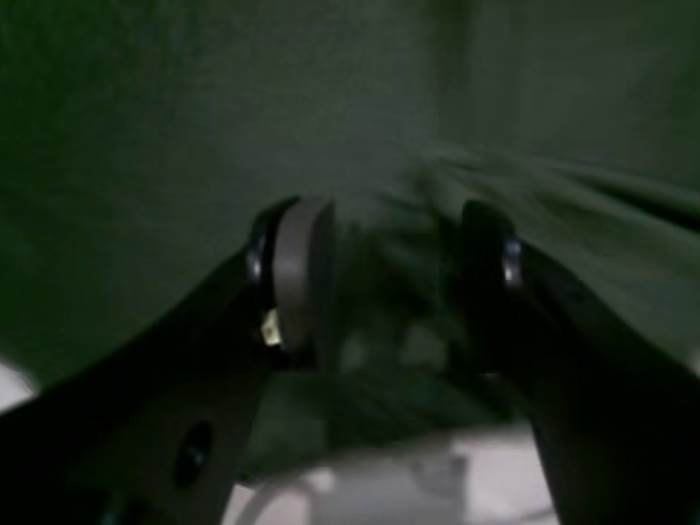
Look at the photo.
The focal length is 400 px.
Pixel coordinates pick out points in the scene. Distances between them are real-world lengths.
From the point at (534, 489) to the point at (488, 189) it is 0.149 m.
Judging by eye, the point at (488, 189) is 0.161 m from the camera.
From the lens, the point at (465, 170) is about 0.164 m away.
The distance separating the point at (593, 270) and the point at (194, 374) is roughly 0.153 m.
